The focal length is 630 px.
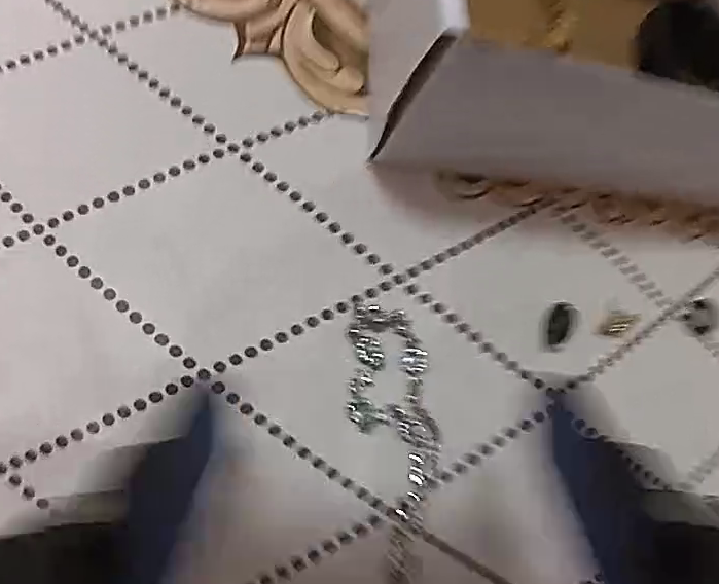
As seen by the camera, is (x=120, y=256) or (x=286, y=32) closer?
(x=120, y=256)

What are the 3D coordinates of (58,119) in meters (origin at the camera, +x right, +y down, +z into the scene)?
(-0.093, -0.050, 0.172)

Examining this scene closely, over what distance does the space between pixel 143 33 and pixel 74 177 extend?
2.18 inches

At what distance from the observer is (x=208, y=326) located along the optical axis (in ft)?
0.560

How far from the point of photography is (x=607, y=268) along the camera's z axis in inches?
8.27

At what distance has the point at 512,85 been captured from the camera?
147mm

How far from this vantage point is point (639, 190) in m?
0.215

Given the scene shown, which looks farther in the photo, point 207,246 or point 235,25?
point 235,25

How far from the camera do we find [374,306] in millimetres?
184

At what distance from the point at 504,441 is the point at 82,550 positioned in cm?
13.6

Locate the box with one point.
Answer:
(580, 129)

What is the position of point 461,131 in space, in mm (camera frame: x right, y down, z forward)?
(29, -45, 172)

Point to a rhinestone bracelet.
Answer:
[394, 429]

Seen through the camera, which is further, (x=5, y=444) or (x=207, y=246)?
(x=207, y=246)

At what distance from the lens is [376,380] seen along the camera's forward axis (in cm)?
17.9

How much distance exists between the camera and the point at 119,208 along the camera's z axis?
0.172 meters

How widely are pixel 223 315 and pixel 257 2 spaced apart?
0.360ft

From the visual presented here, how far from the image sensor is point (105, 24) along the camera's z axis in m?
0.184

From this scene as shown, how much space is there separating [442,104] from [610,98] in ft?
0.147
